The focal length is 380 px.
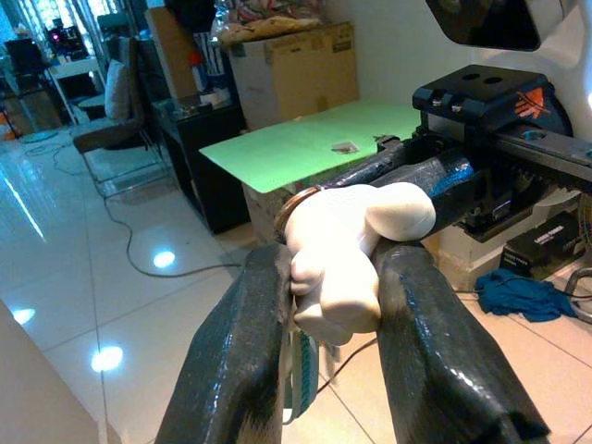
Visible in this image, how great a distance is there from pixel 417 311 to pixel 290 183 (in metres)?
0.699

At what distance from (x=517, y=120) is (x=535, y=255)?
1.096m

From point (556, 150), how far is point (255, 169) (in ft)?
2.477

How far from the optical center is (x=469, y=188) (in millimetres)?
133

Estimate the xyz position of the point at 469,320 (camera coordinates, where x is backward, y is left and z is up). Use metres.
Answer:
(-0.065, -0.030, -0.016)

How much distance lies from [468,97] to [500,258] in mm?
1113

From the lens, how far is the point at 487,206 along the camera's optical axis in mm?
141

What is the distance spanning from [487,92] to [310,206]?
0.077m

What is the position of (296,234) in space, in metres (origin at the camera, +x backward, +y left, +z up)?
(-0.100, 0.001, -0.002)

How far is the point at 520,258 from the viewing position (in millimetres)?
1059

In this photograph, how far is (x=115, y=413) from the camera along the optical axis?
3.080 ft

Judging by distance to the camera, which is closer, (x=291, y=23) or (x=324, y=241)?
(x=324, y=241)

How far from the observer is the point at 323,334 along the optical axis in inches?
3.50

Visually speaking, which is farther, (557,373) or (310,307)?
(557,373)

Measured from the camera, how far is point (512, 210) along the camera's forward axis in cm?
14.6

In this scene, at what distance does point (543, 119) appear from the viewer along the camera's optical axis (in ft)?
0.444

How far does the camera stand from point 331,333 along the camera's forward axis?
8.8cm

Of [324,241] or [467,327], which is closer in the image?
[467,327]

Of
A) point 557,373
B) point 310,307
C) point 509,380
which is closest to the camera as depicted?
point 509,380

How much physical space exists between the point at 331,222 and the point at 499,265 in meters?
1.169

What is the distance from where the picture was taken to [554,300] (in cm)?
101.5

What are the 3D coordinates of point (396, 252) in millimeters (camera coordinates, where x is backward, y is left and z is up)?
(-85, -22, -6)

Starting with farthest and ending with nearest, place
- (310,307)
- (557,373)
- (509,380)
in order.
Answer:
(557,373) → (310,307) → (509,380)
